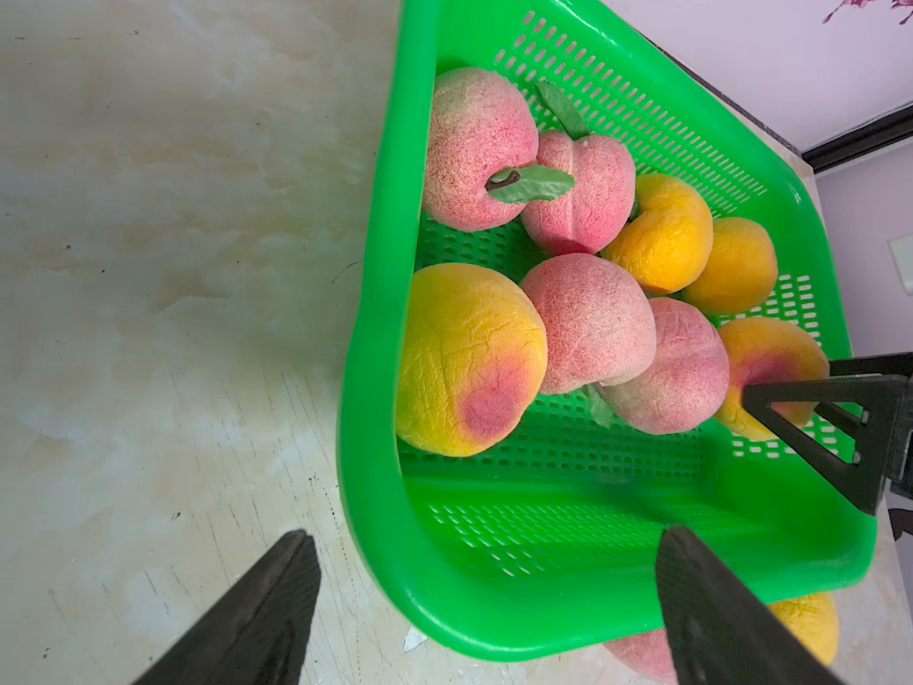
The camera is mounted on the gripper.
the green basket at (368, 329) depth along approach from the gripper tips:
49 mm
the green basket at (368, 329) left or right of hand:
left
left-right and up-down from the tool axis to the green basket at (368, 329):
32 mm left; 23 mm up
